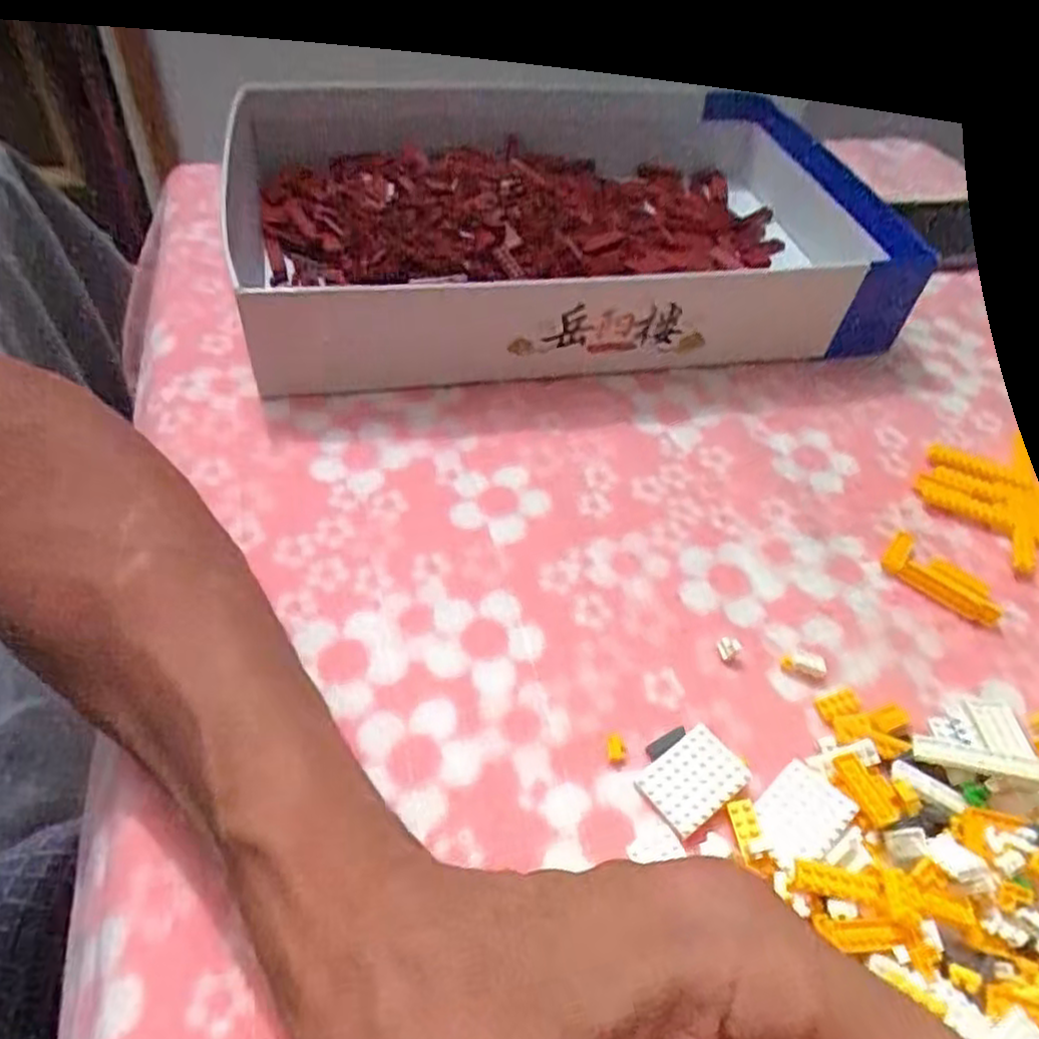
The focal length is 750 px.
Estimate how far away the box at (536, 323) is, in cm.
44.3
